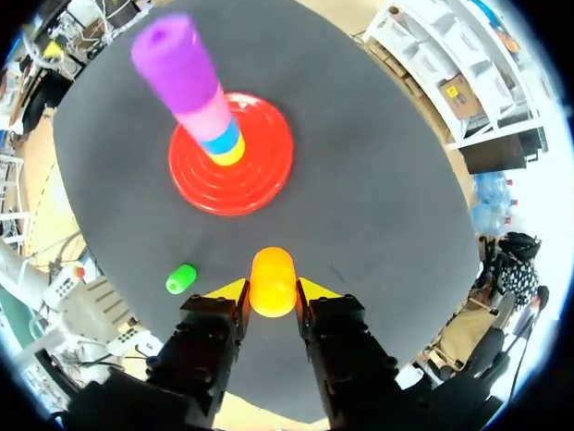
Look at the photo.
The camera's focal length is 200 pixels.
Give me the depth of the spot at pixel (240,73). A rough figure will do.

0.24 metres

Based on this photo, what's the distance between the spot at pixel (304,185) and the spot at pixel (189,267)? A rough figure will do.

0.20 metres

Nearer to camera: the spot at pixel (302,284), or the spot at pixel (189,267)?

the spot at pixel (302,284)

